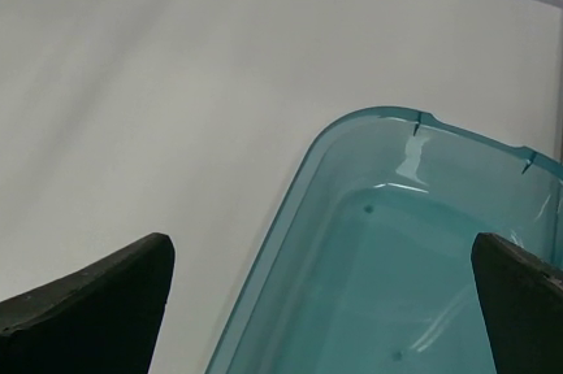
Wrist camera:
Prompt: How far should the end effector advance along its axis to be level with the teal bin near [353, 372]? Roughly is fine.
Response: 6 cm

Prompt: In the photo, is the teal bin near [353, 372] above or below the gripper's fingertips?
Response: below

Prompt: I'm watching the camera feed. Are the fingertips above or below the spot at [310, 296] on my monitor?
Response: above

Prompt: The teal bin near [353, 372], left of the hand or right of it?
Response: right

